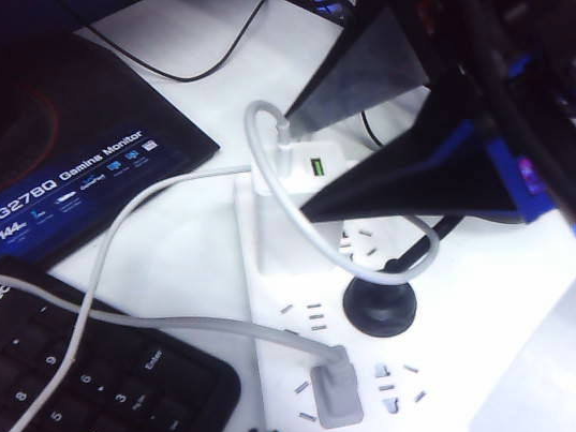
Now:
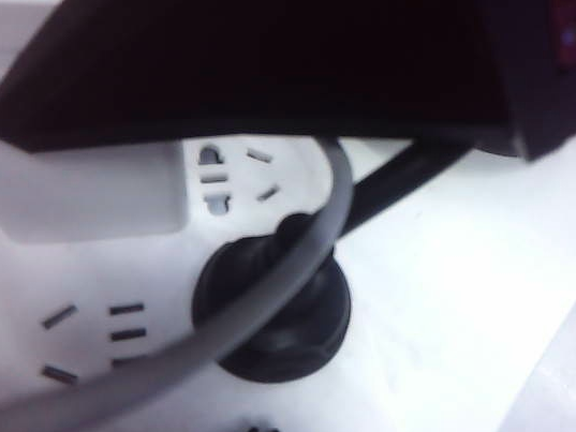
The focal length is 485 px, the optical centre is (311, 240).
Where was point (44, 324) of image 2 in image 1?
[281, 311]
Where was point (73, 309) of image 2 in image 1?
[291, 306]
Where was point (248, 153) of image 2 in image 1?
[359, 232]
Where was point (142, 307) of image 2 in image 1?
[320, 305]
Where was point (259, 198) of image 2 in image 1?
[367, 254]
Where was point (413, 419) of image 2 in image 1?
[453, 369]
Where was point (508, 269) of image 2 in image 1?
[508, 292]
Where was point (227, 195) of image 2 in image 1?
[351, 253]
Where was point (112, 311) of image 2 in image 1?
[307, 307]
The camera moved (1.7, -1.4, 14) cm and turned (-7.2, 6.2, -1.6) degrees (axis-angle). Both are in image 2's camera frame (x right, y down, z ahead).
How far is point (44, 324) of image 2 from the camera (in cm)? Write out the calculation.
In image 1: (281, 311)
Lens distortion: small
Corrected for the turn = (281, 311) rotated by (7.2, -6.2, 1.6) degrees = (227, 248)
Disparity in x = 227 - 44 = 183 px
Pixels from centre = 227 - 311 = -84 px
Depth = (focal length * move right - pixels from centre * move ahead) / disparity = (485 * 1.7 - (-84) * 14) / 183 = (824.5 - (-1176)) / 183 = 2000.5 / 183 = 10.9 cm
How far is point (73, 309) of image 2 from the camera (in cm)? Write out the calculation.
In image 1: (291, 306)
Lens distortion: small
Corrected for the turn = (291, 306) rotated by (7.2, -6.2, 1.6) degrees = (237, 244)
Disparity in x = 237 - 73 = 164 px
Pixels from centre = 237 - 311 = -74 px
Depth = (focal length * move right - pixels from centre * move ahead) / disparity = (485 * 1.7 - (-74) * 14) / 164 = (824.5 - (-1036)) / 164 = 1860.5 / 164 = 11.3 cm
